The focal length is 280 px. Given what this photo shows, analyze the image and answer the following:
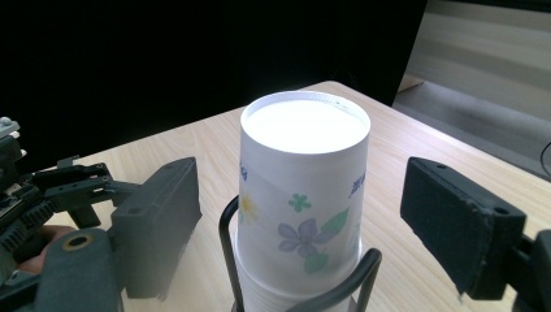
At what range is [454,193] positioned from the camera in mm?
75

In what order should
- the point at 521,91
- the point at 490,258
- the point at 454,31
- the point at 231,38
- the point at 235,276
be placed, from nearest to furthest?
the point at 490,258 < the point at 235,276 < the point at 231,38 < the point at 521,91 < the point at 454,31

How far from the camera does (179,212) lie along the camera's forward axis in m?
0.08

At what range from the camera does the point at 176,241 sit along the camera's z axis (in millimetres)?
79

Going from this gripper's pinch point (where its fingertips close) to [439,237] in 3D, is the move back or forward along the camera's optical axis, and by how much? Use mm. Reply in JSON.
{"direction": "back", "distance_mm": 31}

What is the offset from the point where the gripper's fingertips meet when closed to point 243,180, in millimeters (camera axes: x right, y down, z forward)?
(-23, 4, 12)

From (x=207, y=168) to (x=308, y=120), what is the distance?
1.008 feet

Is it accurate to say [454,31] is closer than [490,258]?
No

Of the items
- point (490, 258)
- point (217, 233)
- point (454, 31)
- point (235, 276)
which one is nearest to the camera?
point (490, 258)

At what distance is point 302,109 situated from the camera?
0.417 ft

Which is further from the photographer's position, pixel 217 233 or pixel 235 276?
pixel 217 233

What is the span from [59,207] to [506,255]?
0.916 feet

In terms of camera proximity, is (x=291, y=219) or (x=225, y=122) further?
(x=225, y=122)

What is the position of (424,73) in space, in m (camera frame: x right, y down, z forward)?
(0.804, -0.443, 1.515)

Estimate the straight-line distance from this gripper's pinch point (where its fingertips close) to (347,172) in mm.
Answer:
20

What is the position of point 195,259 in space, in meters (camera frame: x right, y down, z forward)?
(-0.081, 0.106, 0.287)

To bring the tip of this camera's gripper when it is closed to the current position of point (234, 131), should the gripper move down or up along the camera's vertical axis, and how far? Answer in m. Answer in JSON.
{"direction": "up", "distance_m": 0.046}

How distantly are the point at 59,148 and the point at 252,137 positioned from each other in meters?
0.91

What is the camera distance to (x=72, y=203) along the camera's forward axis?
0.748ft

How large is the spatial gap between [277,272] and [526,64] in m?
1.52

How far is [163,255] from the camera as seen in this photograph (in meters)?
0.07

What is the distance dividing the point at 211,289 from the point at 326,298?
0.17 metres

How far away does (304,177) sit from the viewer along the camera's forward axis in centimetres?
10.2

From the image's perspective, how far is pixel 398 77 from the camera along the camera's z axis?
4.691 feet

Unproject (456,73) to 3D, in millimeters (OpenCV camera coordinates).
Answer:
(893, -404, 1379)

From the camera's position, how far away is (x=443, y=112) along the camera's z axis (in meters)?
1.75

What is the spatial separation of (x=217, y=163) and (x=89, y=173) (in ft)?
0.61
